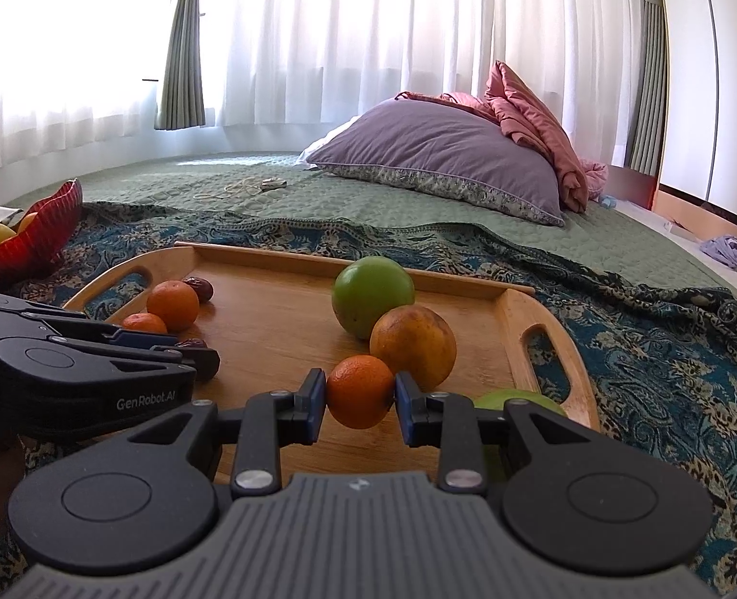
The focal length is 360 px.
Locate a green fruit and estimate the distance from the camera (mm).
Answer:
(372, 296), 231 mm

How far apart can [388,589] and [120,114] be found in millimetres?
1731

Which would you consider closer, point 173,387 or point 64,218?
point 173,387

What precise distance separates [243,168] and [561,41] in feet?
4.723

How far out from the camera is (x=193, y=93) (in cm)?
132.2

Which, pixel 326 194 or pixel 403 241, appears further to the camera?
pixel 326 194

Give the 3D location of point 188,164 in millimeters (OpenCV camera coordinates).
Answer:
(-705, -526, 1208)

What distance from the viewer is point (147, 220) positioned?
0.505 metres

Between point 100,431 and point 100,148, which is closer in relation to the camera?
point 100,431

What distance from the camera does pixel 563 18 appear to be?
103.2 centimetres

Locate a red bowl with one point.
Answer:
[38,234]

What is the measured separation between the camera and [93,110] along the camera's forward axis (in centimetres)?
96.0

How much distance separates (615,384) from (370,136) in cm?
84.1

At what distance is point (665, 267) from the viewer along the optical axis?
513 mm

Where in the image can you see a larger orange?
(413,344)

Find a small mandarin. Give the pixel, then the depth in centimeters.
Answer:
(359, 390), 12.7 centimeters

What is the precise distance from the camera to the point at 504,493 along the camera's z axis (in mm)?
53

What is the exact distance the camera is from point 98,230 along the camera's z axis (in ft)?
1.510

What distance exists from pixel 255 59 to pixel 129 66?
0.606 meters

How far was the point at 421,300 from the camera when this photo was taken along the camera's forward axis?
12.31 inches

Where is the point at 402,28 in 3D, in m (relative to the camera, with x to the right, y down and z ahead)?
(0.151, -1.155, 1.205)
